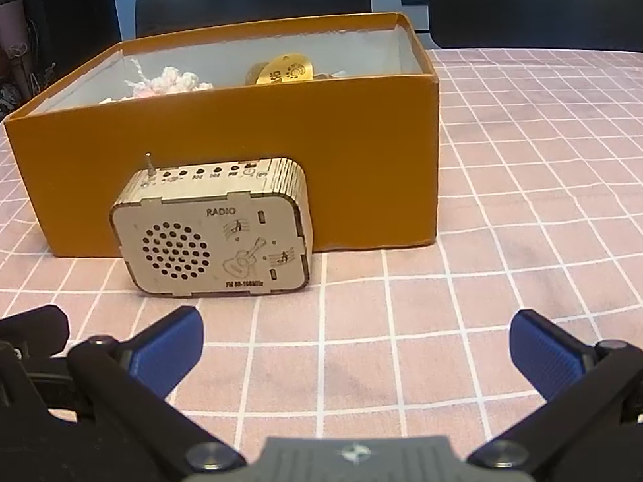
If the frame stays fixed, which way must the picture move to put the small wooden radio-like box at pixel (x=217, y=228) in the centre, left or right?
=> right
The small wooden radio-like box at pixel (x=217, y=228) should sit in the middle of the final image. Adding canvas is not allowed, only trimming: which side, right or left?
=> right
